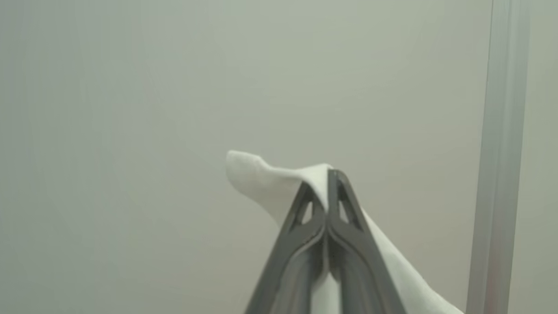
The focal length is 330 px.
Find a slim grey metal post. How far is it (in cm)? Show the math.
Location: (501, 134)
Opposite edges: (481, 137), (522, 140)
Size in pixels = sqrt((522 - 481)^2 + (140 - 137)^2) = 41 px
Physical size: about 5.6 cm
Depth = focal length * physical size / size in pixels = 330 * 5.6 / 41 = 45.1 cm
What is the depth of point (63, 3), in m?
0.31
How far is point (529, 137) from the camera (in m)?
0.44
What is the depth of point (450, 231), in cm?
40.9
